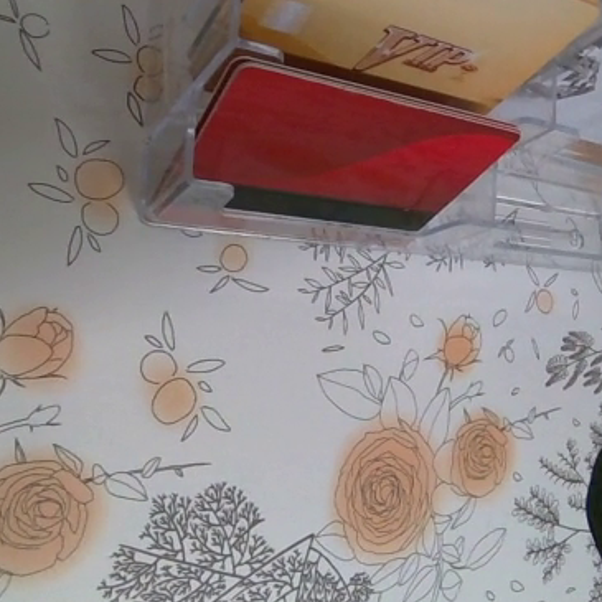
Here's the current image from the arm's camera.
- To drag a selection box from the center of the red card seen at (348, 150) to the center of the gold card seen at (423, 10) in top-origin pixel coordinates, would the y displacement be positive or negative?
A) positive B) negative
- B) negative
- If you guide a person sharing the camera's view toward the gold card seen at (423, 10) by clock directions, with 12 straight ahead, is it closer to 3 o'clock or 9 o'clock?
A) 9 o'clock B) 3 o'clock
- B) 3 o'clock
